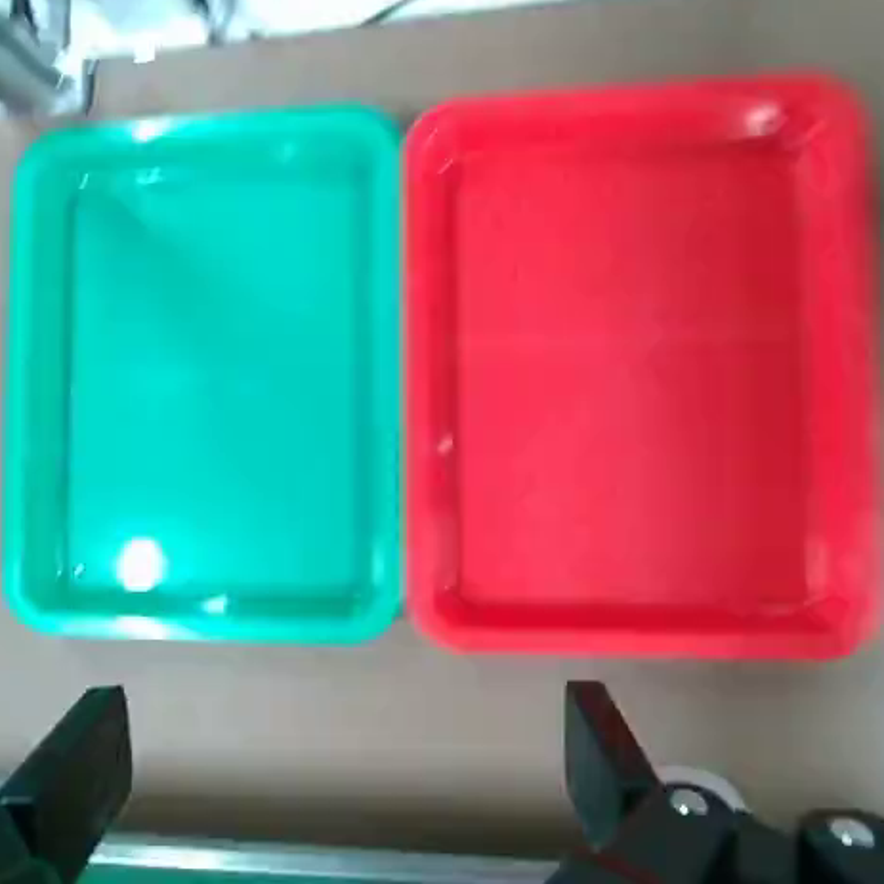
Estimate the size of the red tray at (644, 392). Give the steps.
Real size ≈ 32.7 cm
Edge pixels: (642, 87), (647, 653)
Size in pixels = √((647 − 642)² + (653 − 87)²) = 566 px
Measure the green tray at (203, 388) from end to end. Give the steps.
Real size ≈ 33.1 cm
Edge pixels: (199, 116), (203, 637)
Size in pixels = √((203 − 199)² + (637 − 116)²) = 521 px
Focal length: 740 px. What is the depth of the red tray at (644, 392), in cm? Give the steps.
Depth = focal length × real size ÷ size in pixels = 740 × 32.7 ÷ 566 = 42.8 cm
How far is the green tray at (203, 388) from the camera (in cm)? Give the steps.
Depth = focal length × real size ÷ size in pixels = 740 × 33.1 ÷ 521 = 47.0 cm
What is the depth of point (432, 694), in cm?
46.1
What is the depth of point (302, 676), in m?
0.474
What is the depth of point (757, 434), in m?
0.439
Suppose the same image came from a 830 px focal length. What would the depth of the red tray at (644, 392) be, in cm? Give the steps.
Depth = focal length × real size ÷ size in pixels = 830 × 32.7 ÷ 566 = 48.0 cm
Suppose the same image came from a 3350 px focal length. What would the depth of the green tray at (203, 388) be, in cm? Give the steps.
Depth = focal length × real size ÷ size in pixels = 3350 × 33.1 ÷ 521 = 212.8 cm
